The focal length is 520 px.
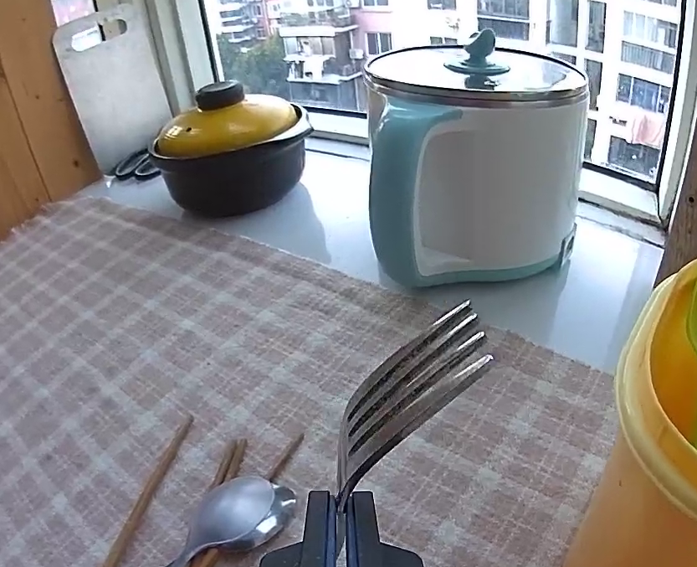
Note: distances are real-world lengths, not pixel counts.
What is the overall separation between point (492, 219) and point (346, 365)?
14.0 cm

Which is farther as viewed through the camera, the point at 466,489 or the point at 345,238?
the point at 345,238

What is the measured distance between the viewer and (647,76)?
0.406m

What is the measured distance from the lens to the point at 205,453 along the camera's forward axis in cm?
27.8

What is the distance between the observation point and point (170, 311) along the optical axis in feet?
1.273

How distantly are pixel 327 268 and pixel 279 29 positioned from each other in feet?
1.346

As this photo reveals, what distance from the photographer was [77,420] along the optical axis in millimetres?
306

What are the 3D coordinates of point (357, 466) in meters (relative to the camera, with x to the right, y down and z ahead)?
(0.002, 0.045, 0.121)

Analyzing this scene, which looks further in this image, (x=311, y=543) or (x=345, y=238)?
(x=345, y=238)

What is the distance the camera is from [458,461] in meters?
0.259

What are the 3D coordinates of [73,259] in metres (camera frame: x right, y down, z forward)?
(-0.283, -0.035, 0.481)

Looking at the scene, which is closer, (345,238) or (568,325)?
(568,325)

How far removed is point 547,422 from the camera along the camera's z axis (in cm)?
27.2

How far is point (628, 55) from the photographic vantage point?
407mm

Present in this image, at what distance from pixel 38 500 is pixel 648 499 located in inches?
12.52

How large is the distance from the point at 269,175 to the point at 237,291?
0.142 meters

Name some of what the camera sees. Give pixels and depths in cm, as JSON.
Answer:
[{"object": "metal spoon", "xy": [238, 516], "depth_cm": 22.8}, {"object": "fork", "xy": [417, 386], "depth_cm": 12.3}]

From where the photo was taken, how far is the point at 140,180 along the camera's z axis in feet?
2.060
